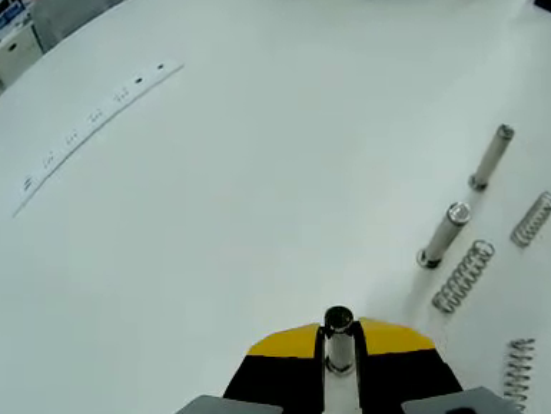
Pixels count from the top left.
> How much extra distance from the camera does the spot at (212, 176) have compared with the spot at (435, 168) in centimetres? A rough figure will do. Write numbers in words.
Three centimetres.
> Does the spot at (395, 196) or the spot at (122, 179) sit farther from the camera?
The spot at (122, 179).
> Guess how far the spot at (515, 136) is from the lens. [centimetres] A rough figure will do. Write numbers in words.
Twenty-one centimetres.
> Please report the distance between the lens and the spot at (349, 212). [centimetres] A rough figure will do. Write numbers in words.
Twenty centimetres.
> Is distance camera to the spot at (90, 254) smaller than 10 centimetres? Answer yes or no.
No.
